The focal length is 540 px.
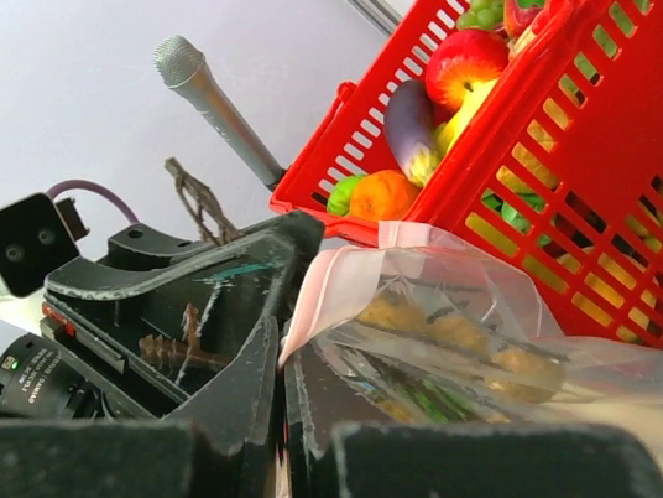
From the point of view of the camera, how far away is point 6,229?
23.6 cm

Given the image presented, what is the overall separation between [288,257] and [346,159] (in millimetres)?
426

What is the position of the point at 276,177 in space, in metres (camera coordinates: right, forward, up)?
(-0.070, 0.669, 0.088)

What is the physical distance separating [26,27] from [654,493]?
90.6 cm

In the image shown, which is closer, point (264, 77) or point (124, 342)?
point (124, 342)

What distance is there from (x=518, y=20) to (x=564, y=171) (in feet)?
0.728

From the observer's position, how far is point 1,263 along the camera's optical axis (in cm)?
23.2

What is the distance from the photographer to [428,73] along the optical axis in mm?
510

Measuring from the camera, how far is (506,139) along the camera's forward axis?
0.945ft

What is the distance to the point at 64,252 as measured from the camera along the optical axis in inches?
10.16

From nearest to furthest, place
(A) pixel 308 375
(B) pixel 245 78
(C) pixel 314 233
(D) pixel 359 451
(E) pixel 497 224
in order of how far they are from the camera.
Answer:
(D) pixel 359 451, (A) pixel 308 375, (C) pixel 314 233, (E) pixel 497 224, (B) pixel 245 78

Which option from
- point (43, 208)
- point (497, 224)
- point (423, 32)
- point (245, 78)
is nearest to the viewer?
point (43, 208)

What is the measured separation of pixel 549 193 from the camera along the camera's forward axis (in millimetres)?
318

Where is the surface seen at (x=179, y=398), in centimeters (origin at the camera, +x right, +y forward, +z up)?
(-6.1, 20.8, -6.0)

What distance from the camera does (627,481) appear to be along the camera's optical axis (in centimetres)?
3.3

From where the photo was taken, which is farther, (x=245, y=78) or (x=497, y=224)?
(x=245, y=78)

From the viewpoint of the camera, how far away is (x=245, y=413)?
0.263 ft

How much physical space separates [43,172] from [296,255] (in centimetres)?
72.2

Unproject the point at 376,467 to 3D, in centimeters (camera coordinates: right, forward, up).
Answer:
(0.3, 3.2, -1.3)

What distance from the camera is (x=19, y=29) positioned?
28.99 inches

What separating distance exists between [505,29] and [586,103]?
221 mm

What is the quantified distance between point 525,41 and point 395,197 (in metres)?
0.145

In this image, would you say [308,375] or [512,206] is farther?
[512,206]
